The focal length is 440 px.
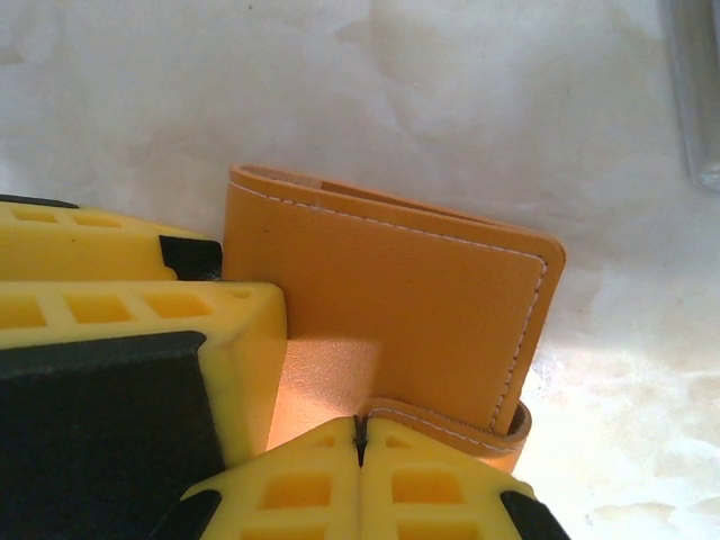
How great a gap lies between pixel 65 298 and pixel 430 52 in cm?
8.2

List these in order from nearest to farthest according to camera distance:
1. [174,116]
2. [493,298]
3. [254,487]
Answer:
[254,487] < [493,298] < [174,116]

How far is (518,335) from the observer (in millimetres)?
86

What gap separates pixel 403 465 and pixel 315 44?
88 millimetres

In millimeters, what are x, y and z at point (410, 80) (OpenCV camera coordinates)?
(11, -42, 96)

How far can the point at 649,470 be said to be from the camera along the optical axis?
4.45 inches

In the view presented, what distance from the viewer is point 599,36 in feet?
0.278

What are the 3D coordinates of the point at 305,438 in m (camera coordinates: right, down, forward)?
(-0.010, 0.030, 0.080)

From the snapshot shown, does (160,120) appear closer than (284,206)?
No

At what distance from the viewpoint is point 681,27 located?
0.081 metres

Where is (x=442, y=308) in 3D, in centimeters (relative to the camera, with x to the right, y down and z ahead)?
(1.7, 0.7, 8.9)

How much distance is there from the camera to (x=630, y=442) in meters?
0.112

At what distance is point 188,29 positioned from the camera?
103 mm

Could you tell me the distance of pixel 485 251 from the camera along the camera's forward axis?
3.27 inches

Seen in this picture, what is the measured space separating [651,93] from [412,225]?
54 millimetres

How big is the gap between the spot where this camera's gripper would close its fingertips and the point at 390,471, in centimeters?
2.5

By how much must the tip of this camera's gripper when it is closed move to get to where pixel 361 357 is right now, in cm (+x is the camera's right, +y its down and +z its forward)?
(0.0, -1.7, 0.5)

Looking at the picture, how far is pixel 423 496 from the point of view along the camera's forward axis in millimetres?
72

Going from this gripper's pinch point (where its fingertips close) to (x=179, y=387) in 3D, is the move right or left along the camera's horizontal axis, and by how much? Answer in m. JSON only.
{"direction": "left", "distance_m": 0.024}

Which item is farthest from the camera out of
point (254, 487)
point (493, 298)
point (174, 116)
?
point (174, 116)

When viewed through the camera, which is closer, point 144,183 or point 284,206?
point 284,206

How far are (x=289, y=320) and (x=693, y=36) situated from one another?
97 mm

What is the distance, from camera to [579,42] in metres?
0.086

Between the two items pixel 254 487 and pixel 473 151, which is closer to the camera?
pixel 254 487

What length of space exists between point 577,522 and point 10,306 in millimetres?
143

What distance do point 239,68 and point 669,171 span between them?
9.7cm

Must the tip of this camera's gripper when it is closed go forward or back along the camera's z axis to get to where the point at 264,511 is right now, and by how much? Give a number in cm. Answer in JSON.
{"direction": "back", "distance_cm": 3.4}
